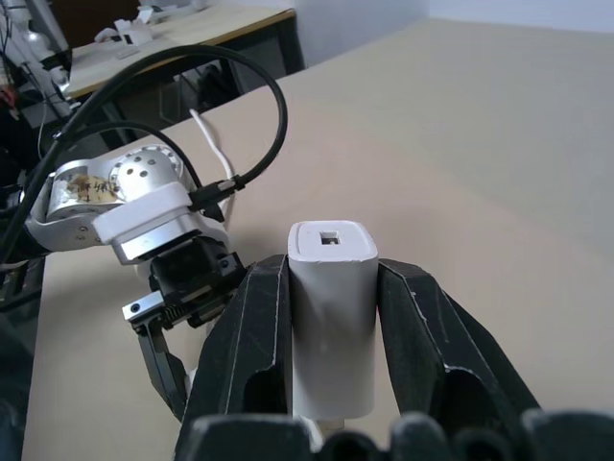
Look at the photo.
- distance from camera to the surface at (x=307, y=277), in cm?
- 8.7 centimeters or so.
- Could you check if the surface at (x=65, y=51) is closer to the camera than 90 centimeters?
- No
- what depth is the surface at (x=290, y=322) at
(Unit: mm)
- Depth: 81 millimeters.
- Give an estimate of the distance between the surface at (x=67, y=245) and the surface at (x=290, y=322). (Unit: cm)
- Close to 26.5 centimeters.
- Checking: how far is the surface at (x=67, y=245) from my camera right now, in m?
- 0.282 meters, roughly.
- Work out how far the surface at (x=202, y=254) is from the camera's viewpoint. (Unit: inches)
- It's about 9.1 inches away.
